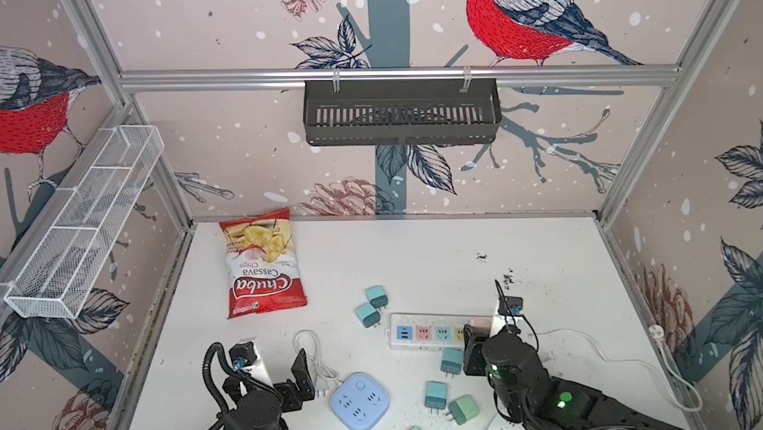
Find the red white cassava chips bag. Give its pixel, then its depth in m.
(264, 275), 1.061 m
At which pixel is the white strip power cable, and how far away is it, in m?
(538, 296), 1.068 m
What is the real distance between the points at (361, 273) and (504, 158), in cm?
47.7
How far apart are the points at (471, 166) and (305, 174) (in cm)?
44.1
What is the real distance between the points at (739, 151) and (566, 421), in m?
0.608
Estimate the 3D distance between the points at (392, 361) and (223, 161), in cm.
66.4
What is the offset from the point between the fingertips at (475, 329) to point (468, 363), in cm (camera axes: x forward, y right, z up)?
-9.7, -3.5, -3.9
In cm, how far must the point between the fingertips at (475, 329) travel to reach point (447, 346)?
14.6
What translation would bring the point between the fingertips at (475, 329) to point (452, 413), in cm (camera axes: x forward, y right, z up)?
5.3, -3.3, -17.6
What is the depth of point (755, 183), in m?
0.748
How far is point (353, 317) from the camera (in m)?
1.027
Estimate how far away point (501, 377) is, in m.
0.611
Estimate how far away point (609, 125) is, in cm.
105.6
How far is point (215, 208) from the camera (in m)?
1.261
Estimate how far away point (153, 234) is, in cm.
113.7
